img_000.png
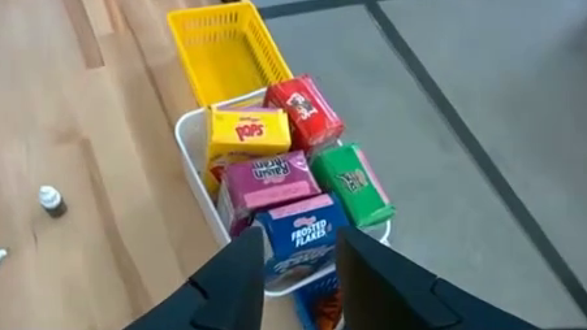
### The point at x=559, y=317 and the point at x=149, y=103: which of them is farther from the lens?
point at x=559, y=317

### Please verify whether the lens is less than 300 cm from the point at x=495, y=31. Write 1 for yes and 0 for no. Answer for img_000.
1

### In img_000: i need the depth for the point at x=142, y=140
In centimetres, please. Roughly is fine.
48

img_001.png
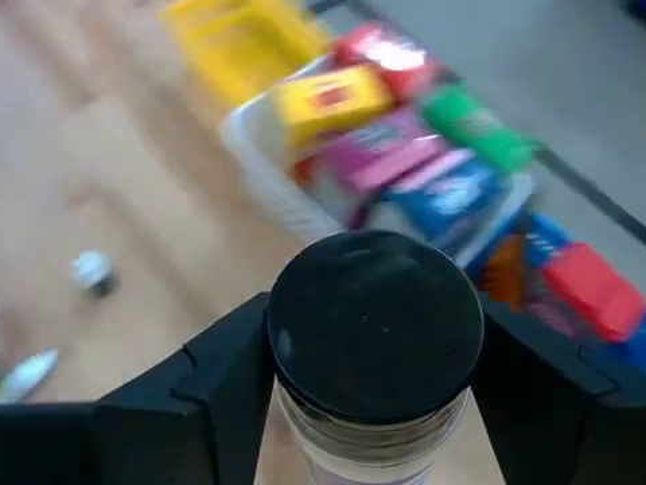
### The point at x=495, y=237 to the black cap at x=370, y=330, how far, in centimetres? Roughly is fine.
24

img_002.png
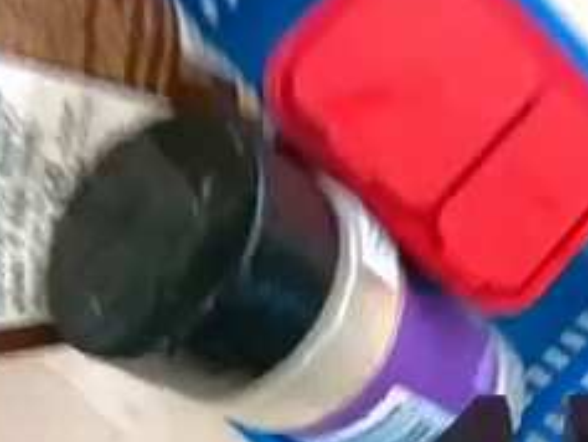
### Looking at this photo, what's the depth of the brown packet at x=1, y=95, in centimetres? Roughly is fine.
12

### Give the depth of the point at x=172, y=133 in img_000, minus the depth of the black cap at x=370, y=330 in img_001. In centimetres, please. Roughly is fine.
40

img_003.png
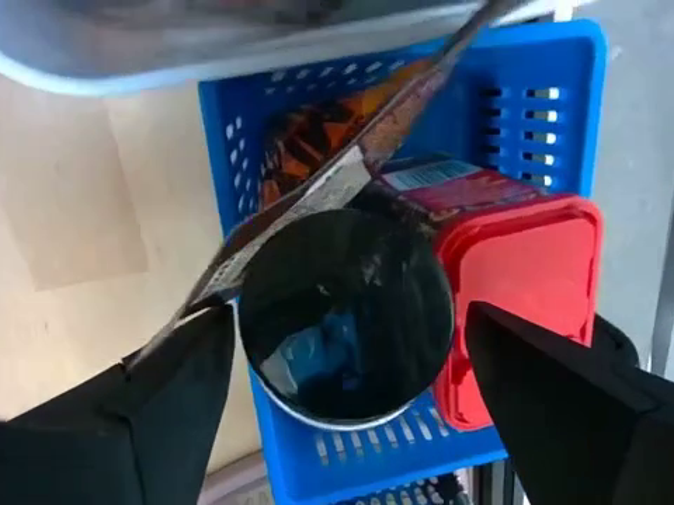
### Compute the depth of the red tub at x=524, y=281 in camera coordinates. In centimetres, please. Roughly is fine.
12

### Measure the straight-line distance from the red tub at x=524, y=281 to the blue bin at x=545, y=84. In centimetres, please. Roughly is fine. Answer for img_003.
7

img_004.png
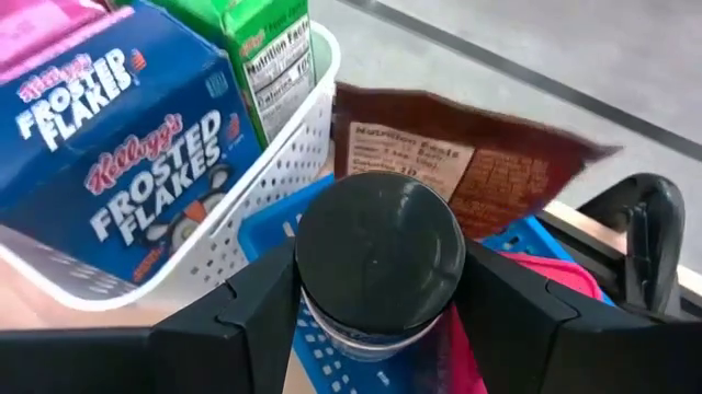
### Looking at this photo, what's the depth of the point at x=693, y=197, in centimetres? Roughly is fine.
116

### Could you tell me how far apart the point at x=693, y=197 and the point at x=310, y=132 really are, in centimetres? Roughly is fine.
152

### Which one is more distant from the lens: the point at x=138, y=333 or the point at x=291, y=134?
point at x=291, y=134

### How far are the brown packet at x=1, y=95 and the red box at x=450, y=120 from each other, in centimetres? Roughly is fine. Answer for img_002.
7

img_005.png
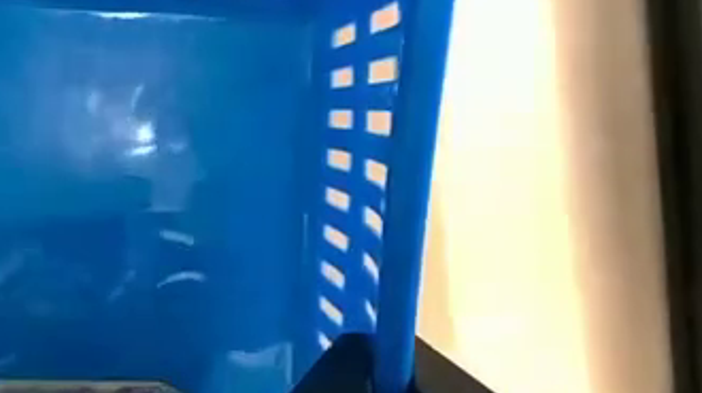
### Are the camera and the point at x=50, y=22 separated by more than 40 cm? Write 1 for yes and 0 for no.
0

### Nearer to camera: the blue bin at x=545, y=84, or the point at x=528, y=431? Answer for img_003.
point at x=528, y=431

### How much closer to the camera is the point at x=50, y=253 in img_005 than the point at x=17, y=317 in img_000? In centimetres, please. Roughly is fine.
18

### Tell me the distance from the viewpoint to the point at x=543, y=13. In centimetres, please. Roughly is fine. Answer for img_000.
233

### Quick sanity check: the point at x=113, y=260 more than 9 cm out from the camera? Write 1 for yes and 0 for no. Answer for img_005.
1

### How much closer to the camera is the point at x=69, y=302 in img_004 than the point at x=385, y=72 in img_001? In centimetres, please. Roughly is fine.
19

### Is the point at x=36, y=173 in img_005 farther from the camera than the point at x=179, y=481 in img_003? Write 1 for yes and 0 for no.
1

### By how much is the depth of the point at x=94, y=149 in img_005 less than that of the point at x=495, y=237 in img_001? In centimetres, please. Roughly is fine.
12

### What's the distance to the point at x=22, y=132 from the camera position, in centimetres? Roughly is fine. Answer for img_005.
18

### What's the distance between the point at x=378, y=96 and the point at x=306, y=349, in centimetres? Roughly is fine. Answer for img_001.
24

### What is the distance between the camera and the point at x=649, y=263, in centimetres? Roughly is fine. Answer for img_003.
139

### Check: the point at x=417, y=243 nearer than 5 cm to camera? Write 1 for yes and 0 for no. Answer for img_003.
0

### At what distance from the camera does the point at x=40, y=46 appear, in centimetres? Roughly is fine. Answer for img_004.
10

